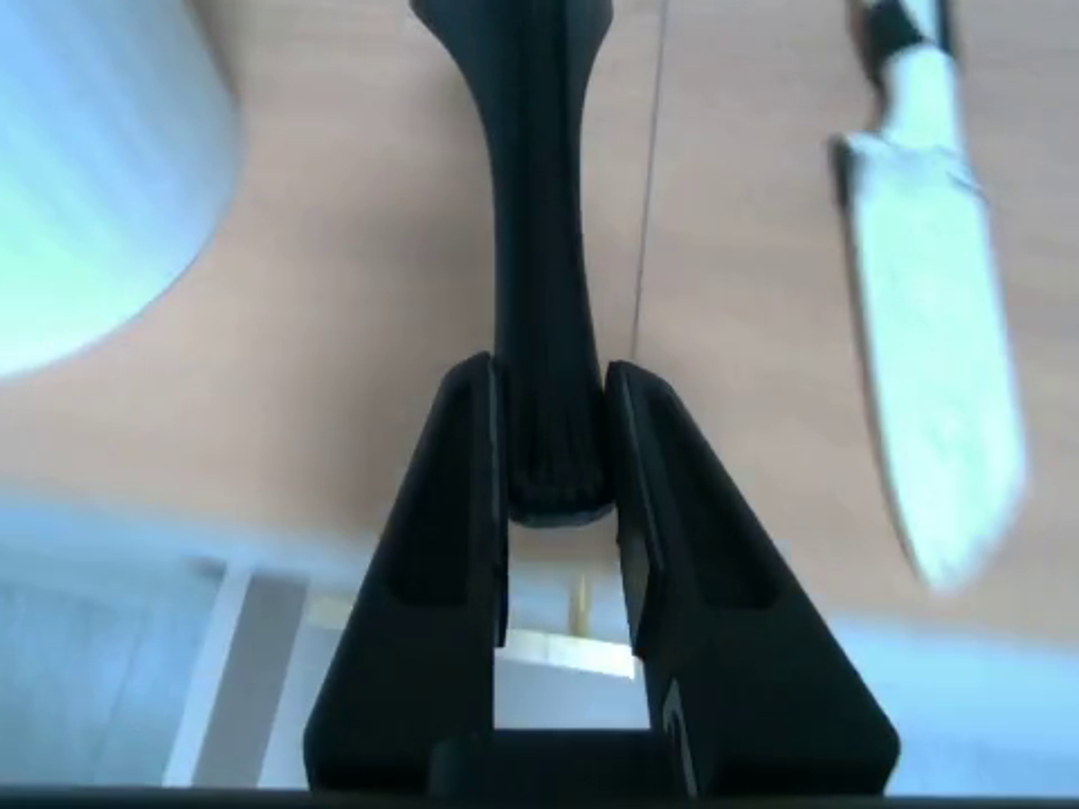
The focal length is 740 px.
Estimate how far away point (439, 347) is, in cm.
25.6
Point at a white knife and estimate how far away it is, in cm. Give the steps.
Location: (931, 338)
Endpoints: (853, 303), (997, 280)
Span in the image = √((997 - 853)² + (303 - 280)²) = 146 px
Physical span ≈ 5.3 cm
Distance from the camera = focal length × physical span / span in the image = 740 × 5.3 / 146 = 26.9 cm
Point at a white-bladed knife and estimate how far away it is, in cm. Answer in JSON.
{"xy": [931, 385], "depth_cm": 24.1}
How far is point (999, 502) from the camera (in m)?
0.23
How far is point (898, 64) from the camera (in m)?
0.29
